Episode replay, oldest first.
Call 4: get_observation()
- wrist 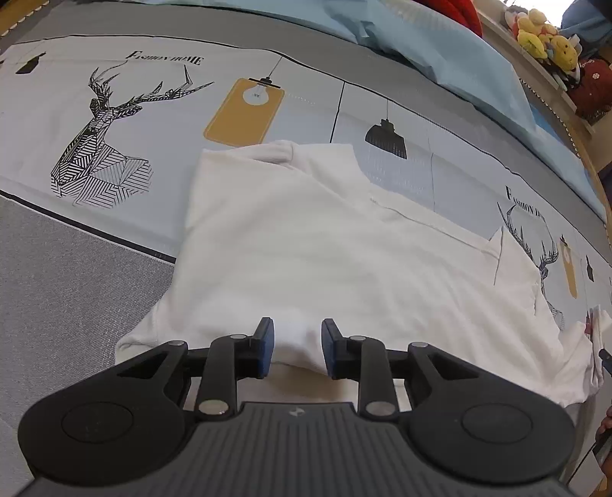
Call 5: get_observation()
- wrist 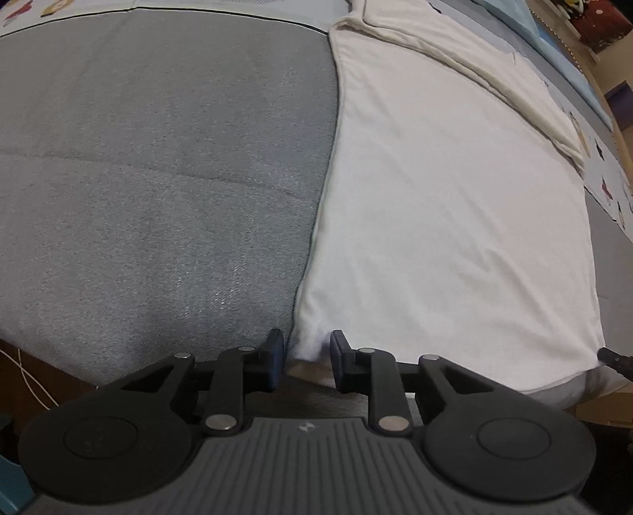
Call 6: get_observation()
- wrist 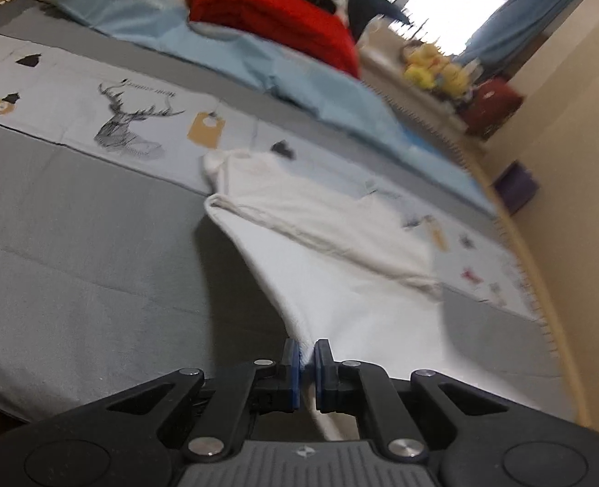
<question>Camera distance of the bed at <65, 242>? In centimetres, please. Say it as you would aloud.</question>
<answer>thirty-three centimetres</answer>
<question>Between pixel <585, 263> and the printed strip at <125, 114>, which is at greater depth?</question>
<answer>pixel <585, 263></answer>
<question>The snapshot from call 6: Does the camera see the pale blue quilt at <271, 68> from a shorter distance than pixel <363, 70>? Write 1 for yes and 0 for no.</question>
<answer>1</answer>
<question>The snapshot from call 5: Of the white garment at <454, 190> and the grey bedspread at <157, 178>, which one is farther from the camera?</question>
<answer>the white garment</answer>
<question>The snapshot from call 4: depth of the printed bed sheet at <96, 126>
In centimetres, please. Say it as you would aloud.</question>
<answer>twenty-three centimetres</answer>
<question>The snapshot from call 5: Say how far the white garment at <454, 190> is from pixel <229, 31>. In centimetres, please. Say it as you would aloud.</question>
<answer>twenty-six centimetres</answer>
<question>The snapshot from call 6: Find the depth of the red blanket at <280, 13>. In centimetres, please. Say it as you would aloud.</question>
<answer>seventy-seven centimetres</answer>
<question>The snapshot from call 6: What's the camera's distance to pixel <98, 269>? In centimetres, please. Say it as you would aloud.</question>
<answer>thirty-four centimetres</answer>
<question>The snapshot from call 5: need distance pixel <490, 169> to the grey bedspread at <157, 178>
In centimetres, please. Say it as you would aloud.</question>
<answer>thirty centimetres</answer>
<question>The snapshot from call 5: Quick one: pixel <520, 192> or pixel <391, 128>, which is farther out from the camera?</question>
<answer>pixel <520, 192></answer>
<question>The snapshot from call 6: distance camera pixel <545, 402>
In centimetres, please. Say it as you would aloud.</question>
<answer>sixty-six centimetres</answer>
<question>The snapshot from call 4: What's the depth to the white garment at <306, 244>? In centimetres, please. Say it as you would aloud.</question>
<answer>twenty-three centimetres</answer>
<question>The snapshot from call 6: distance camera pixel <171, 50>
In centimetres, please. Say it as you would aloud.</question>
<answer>seventy-four centimetres</answer>
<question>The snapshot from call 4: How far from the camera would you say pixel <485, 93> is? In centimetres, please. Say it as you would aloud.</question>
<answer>forty-two centimetres</answer>
